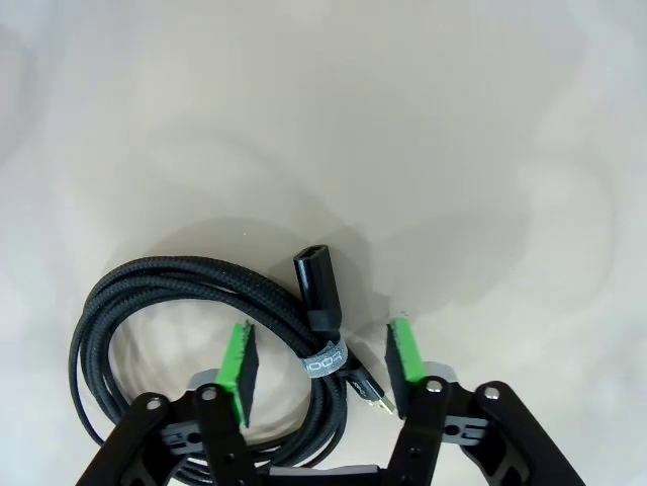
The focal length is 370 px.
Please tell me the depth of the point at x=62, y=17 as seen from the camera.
0.105 m
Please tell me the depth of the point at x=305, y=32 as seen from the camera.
0.117 m
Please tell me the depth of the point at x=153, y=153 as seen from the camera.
0.129 m
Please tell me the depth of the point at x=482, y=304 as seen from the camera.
0.155 m
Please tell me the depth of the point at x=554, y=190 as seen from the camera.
0.139 m
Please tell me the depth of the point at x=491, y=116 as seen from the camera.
0.128 m
